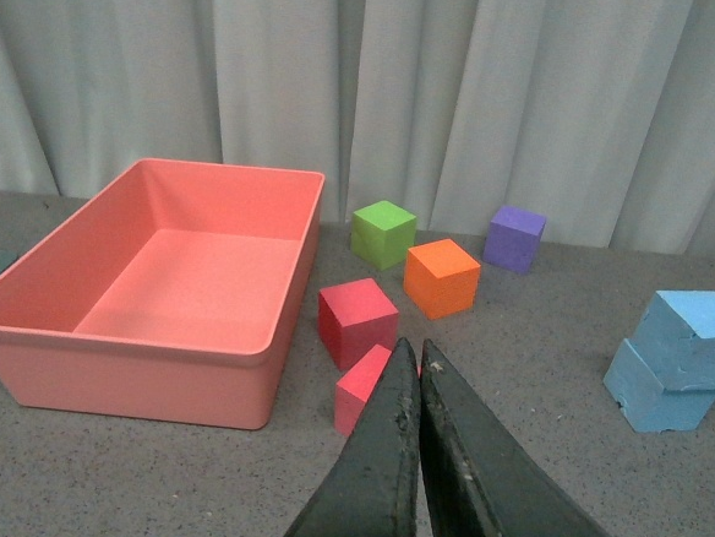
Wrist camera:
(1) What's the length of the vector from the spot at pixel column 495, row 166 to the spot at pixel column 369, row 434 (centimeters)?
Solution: 64.3 cm
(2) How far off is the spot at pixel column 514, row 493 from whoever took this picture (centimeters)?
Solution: 6.2 cm
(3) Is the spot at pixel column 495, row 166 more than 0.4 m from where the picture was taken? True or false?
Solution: true
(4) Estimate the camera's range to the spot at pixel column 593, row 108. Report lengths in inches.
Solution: 23.9 in
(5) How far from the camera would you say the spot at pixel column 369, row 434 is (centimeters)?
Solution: 7.1 cm
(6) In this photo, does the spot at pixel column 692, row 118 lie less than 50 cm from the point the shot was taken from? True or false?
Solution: false
